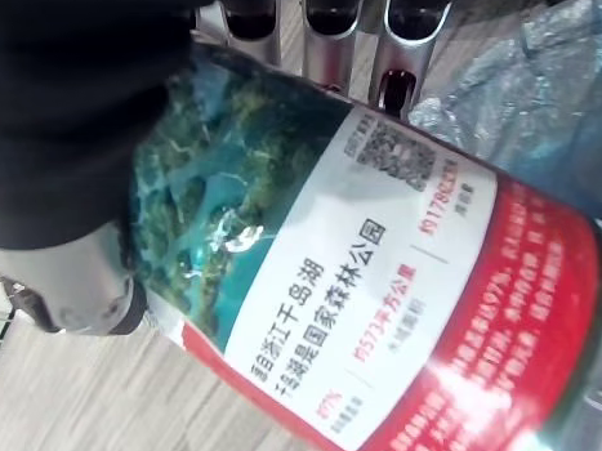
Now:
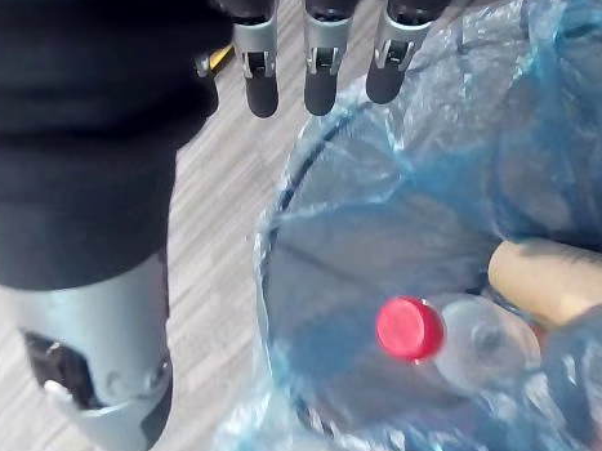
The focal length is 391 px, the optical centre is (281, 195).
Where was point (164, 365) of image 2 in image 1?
on the gripper
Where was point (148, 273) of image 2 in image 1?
on the gripper
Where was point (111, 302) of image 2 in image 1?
on the gripper
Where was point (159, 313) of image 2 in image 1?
on the gripper
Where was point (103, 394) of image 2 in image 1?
on the gripper
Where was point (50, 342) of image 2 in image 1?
on the gripper
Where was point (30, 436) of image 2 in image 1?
out of view
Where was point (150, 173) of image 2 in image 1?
on the gripper
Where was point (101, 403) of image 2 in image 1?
on the gripper
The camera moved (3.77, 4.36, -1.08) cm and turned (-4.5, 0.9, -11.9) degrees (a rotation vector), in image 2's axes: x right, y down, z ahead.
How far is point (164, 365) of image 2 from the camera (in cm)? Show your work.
In image 1: it moves with the camera, so can't triangulate
Depth by eye: about 8.8 cm
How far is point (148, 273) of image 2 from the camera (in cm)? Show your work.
In image 1: it moves with the camera, so can't triangulate
Depth by eye: about 7.3 cm
